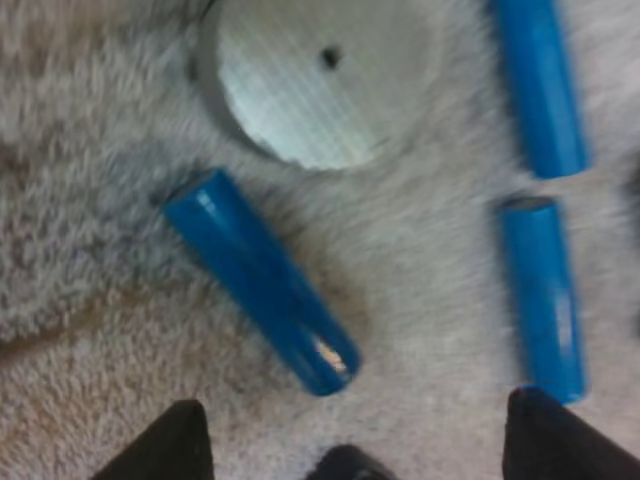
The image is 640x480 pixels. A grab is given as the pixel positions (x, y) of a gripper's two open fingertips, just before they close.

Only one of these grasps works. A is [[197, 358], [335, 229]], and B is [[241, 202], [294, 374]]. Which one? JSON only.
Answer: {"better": "A", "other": "too_narrow"}

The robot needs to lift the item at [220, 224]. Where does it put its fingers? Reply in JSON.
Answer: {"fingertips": [[201, 335], [321, 236]]}

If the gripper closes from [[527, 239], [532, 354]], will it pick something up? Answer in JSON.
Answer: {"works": false, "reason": "too_narrow"}

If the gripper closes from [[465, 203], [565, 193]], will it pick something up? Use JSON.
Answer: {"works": false, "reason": "blocked"}

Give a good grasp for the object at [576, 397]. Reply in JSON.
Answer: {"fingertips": [[481, 318], [576, 279]]}

